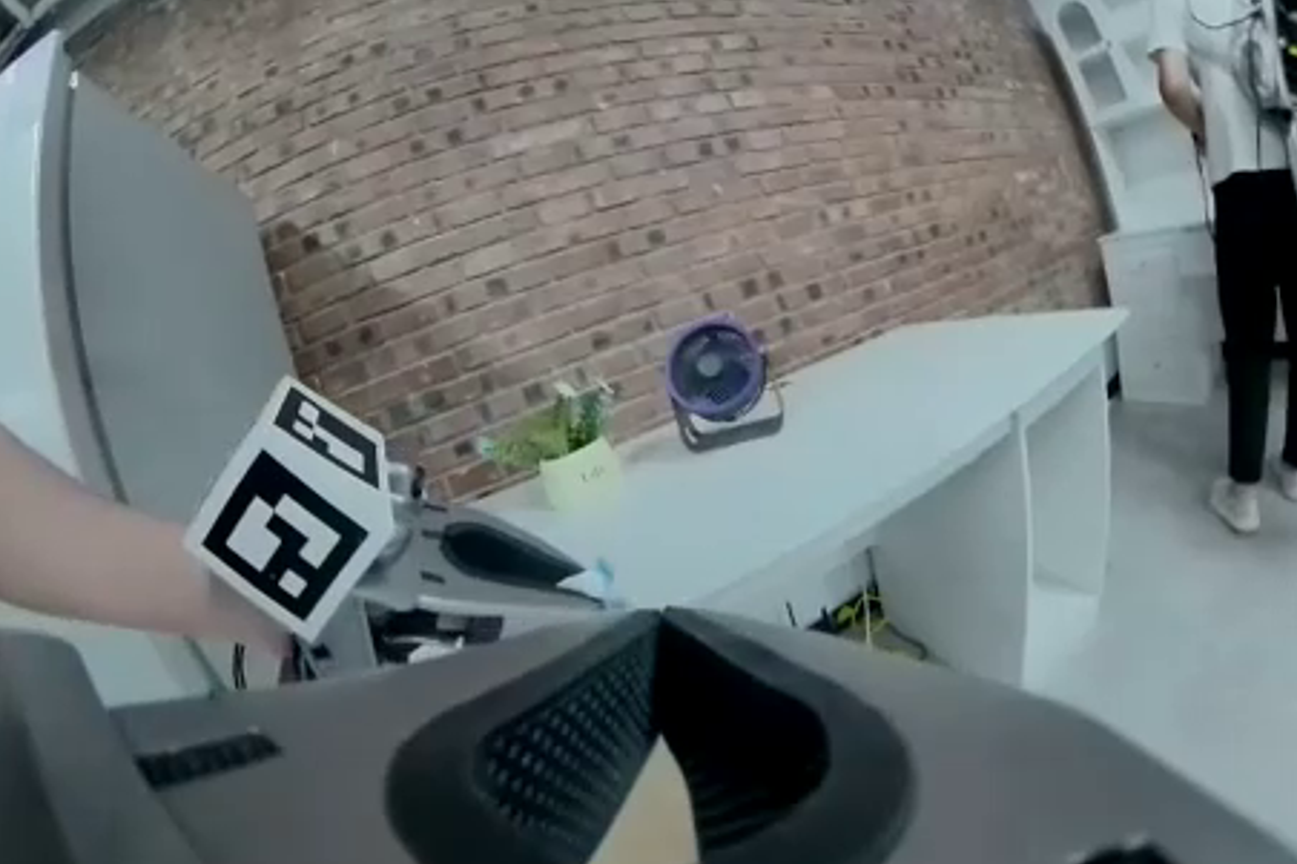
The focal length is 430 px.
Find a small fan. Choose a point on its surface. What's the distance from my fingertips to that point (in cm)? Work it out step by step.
Where the fingertips would meet: pixel (634, 601), depth: about 10.7 cm
Small fan: pixel (713, 363), depth: about 63.3 cm
Forward = object depth - fingertip depth = 63.3 - 10.7 = 52.6 cm
Right of the fingertips: about 8.4 cm
Down from the fingertips: about -10.6 cm
Straight-line distance = sqrt(forward^2 + right^2 + down^2) = sqrt(52.6^2 + 8.4^2 + (-10.6)^2) = 54.3 cm
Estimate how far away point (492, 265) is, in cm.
82.9
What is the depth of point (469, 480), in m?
0.845
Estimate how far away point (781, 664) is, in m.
0.073
